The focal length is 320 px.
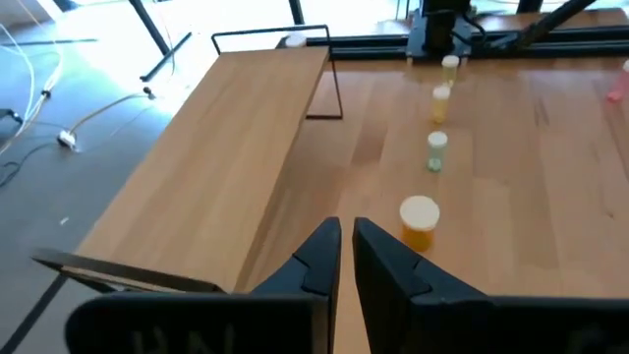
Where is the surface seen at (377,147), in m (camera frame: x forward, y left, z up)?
(0.546, -0.104, 0.056)

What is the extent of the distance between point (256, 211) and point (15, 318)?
171.1cm

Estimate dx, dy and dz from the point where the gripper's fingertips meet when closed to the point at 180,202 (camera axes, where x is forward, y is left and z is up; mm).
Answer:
(241, 161, -6)

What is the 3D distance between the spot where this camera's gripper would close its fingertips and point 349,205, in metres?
0.38

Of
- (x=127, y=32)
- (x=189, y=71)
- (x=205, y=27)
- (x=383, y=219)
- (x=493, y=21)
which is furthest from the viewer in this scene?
(x=127, y=32)

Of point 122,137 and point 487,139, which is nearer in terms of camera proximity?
point 487,139

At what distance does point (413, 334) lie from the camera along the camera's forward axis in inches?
2.25

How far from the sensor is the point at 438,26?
0.62 meters

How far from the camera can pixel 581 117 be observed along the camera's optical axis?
0.50 meters

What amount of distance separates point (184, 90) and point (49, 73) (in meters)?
1.53

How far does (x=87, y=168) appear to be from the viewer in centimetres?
190.3

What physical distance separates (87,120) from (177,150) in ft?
7.75

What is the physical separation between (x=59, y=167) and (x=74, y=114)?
1.848 ft

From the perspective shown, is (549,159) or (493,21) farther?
(493,21)

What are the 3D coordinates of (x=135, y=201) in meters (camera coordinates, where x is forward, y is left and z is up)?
(0.363, 0.209, -0.025)

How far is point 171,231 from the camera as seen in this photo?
1.071 ft

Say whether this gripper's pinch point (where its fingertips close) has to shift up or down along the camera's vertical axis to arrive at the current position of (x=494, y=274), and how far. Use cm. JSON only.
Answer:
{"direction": "down", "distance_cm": 9.5}

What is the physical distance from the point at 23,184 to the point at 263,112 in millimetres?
2279

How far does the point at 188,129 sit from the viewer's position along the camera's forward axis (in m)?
0.43

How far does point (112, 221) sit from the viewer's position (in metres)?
0.35

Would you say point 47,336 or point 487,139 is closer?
point 487,139

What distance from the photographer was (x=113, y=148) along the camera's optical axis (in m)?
1.99

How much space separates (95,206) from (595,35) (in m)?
2.08

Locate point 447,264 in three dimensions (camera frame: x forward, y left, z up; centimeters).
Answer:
(39.7, -16.4, -10.6)

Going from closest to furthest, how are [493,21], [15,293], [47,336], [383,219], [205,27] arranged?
[383,219] < [493,21] < [47,336] < [15,293] < [205,27]

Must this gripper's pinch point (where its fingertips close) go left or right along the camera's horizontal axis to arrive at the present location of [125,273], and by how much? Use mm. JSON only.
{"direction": "left", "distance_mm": 173}

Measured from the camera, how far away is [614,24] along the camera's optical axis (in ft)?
2.07
